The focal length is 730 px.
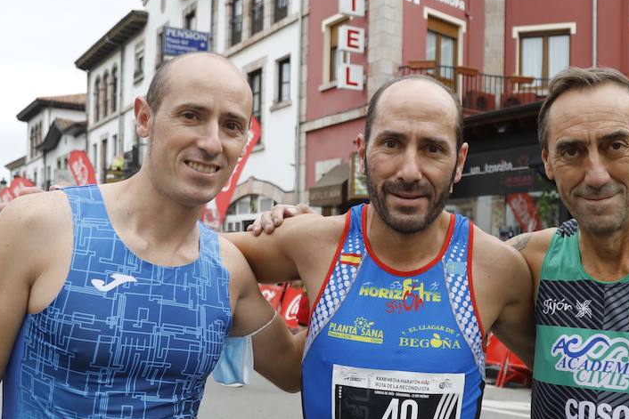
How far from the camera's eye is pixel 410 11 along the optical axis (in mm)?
18181

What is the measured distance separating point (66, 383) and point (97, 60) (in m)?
40.8

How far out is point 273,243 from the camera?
7.53ft

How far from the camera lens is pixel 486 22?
19.2m

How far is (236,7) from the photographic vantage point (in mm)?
25433

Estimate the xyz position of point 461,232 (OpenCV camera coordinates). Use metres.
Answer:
(0.43, 0.07, 2.08)

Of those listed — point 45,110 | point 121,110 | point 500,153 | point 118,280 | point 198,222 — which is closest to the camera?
point 118,280

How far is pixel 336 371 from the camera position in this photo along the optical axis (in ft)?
6.35

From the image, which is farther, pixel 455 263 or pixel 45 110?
pixel 45 110

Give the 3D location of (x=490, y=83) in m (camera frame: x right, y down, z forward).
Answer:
(4.50, -3.21, 18.66)

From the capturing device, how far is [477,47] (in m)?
19.1

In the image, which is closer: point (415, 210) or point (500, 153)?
point (415, 210)

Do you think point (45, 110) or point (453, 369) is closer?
point (453, 369)

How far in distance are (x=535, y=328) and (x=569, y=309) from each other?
0.85 feet

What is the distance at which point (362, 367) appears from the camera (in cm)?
191

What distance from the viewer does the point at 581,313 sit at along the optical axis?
1.85m

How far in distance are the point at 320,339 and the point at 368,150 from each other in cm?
54

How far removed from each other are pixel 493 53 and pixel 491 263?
17.9m

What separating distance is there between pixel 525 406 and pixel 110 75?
34.0 m

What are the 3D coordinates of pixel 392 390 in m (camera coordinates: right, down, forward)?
(0.20, 0.47, 1.86)

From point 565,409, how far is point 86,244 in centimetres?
126

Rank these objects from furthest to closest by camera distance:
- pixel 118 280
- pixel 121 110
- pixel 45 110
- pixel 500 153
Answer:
1. pixel 45 110
2. pixel 121 110
3. pixel 500 153
4. pixel 118 280

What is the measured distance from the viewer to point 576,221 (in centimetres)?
194
